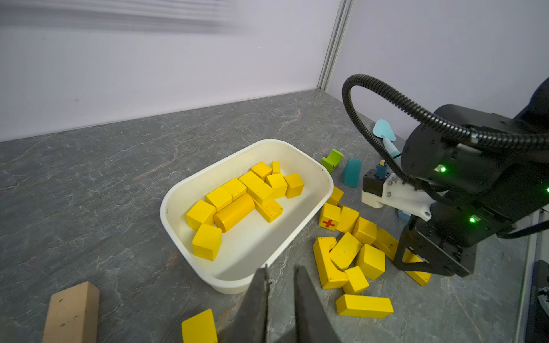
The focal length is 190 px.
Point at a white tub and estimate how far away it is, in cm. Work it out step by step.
Location: (256, 241)
Opposite edges: (187, 260), (296, 148)
Span in pixels = √((296 - 187)² + (260 - 148)²) = 156 px
True span ≈ 24.5 cm
Depth = focal length · true span / span in pixels = 190 · 24.5 / 156 = 29.8 cm
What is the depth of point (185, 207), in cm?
28.3
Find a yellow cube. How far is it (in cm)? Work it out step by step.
Location: (206, 241)
Opposite edges: (194, 237), (220, 245)
Span in pixels = √((220 - 194)² + (245 - 237)²) = 27 px
True span ≈ 3.5 cm
Depth = focal length · true span / span in pixels = 190 · 3.5 / 27 = 24.6 cm
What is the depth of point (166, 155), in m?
0.40
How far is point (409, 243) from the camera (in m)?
0.24
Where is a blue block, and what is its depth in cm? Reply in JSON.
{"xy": [351, 173], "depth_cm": 41.6}
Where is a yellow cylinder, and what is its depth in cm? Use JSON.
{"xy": [239, 209], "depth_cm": 30.1}
